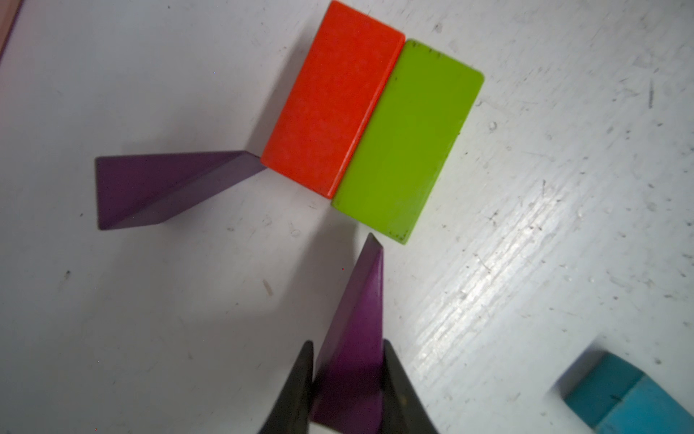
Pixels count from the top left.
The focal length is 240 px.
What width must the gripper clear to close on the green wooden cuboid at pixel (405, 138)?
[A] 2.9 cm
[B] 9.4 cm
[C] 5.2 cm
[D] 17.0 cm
A
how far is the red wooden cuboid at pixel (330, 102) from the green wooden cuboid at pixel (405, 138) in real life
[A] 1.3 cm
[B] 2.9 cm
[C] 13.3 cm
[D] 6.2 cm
B
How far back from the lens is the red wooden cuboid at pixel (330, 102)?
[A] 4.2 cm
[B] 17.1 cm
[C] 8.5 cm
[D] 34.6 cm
C
